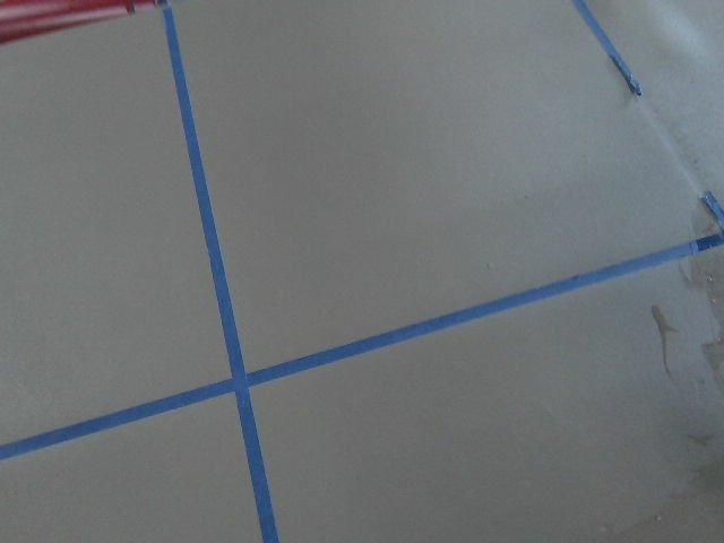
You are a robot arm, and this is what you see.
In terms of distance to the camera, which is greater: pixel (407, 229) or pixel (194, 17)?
Pixel (194, 17).

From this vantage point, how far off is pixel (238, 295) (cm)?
41.0 centimetres.

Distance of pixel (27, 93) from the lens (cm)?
50.0 centimetres.

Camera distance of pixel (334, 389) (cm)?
37.8 centimetres.

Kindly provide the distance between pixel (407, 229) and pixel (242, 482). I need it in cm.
22.6 centimetres.

